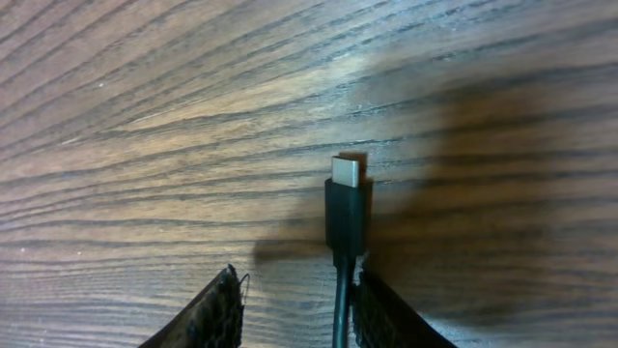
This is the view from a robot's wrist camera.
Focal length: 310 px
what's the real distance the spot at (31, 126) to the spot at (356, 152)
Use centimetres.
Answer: 13.9 cm
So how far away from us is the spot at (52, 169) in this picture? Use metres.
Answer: 0.134 m
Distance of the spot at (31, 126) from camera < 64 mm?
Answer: No
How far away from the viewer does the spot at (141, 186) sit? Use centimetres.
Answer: 11.9 cm
